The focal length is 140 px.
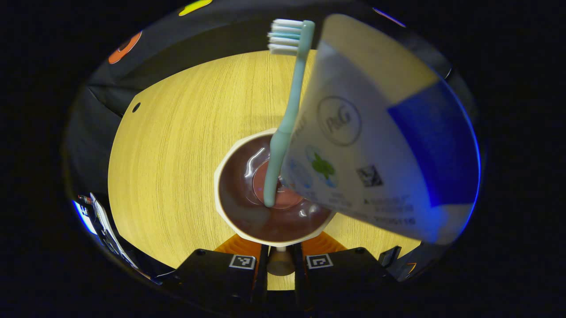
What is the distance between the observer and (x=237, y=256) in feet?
0.202

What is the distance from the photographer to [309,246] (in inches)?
3.07
